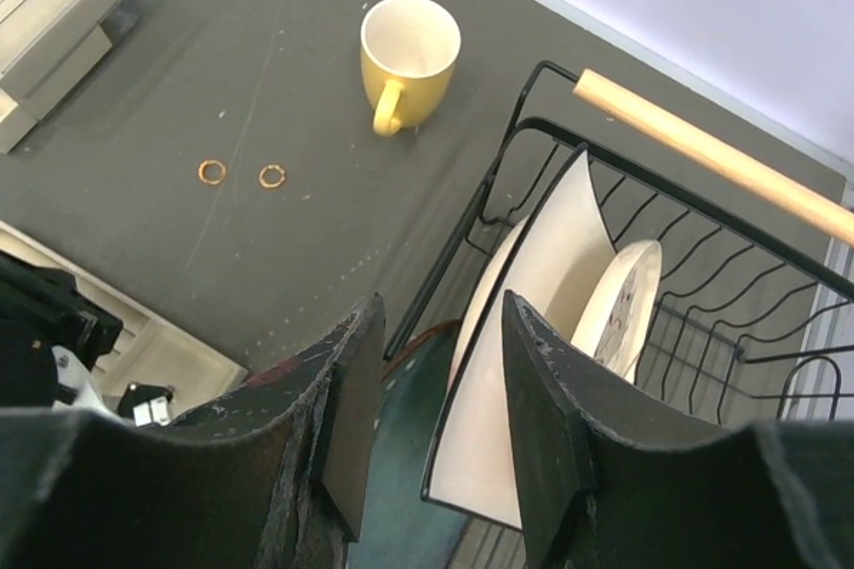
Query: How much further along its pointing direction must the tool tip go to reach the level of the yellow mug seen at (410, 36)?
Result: around 0.373 m
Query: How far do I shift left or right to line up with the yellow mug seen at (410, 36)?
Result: 0.036 m to the left
